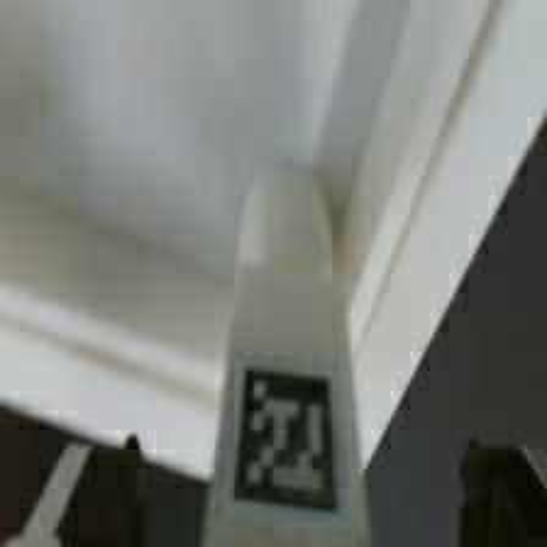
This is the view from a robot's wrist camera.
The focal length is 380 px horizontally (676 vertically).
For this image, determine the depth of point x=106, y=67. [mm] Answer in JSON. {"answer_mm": 116}
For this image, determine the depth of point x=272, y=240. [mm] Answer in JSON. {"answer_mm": 113}
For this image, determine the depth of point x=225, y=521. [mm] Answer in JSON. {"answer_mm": 73}
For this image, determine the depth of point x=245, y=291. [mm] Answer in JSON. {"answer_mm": 103}
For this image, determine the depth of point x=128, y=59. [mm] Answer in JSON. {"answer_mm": 115}
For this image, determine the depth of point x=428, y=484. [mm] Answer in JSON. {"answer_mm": 202}
